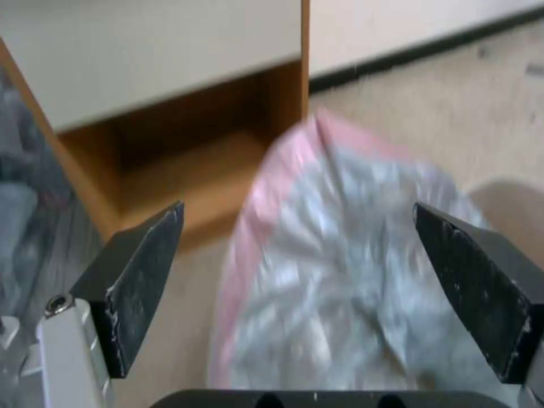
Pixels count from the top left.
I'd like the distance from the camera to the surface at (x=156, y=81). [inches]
15.1 in.
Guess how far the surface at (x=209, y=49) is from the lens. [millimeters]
About 386 mm.
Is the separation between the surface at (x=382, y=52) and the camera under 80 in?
Yep.
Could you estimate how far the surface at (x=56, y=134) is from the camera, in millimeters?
Looks like 379 mm.
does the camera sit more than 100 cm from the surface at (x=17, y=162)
Nope.
